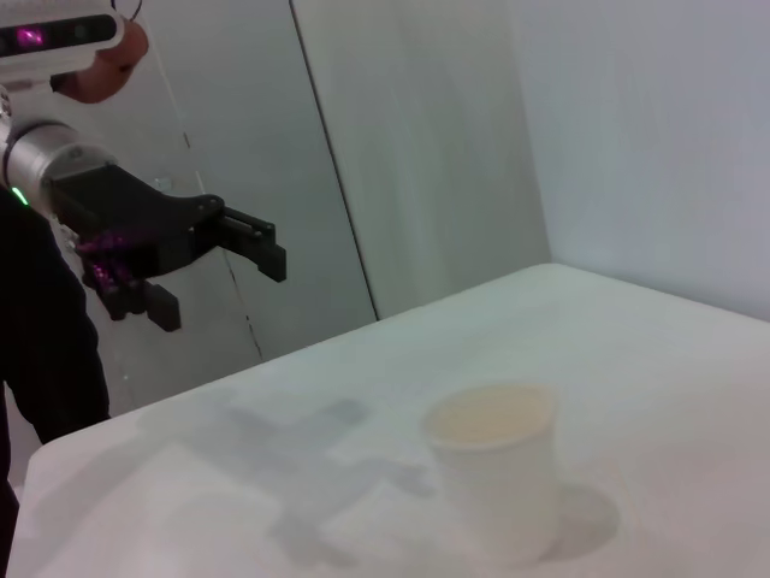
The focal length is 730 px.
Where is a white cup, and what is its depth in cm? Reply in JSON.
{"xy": [501, 426], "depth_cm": 42.8}
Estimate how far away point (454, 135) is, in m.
1.284
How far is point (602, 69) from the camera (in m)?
0.701
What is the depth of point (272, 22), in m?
1.698
